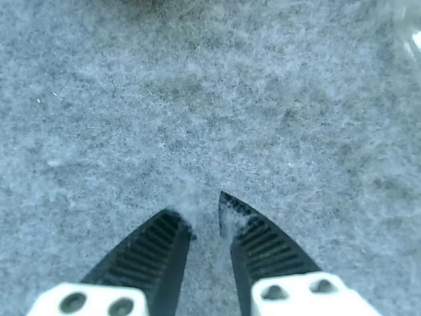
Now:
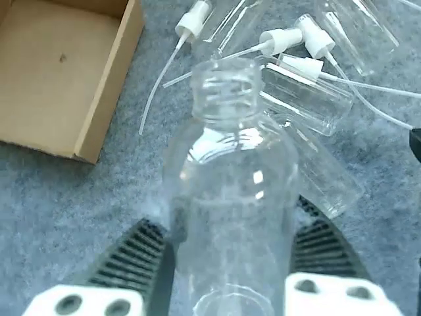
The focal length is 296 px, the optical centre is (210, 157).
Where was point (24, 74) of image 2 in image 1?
out of view
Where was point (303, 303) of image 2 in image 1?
on the gripper
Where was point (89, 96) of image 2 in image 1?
out of view
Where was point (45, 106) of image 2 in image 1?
out of view
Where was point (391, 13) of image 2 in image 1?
out of view
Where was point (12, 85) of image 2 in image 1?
out of view
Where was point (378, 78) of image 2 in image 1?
out of view
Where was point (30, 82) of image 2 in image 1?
out of view
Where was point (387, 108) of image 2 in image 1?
out of view
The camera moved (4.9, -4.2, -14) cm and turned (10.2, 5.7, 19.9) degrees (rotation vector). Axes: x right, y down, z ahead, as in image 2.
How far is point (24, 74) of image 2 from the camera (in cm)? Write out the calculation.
Match in image 1: out of view, so can't triangulate
Depth ≈ 29.9 cm
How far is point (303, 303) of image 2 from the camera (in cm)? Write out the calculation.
Match in image 1: it moves with the camera, so can't triangulate
Depth ≈ 7.0 cm
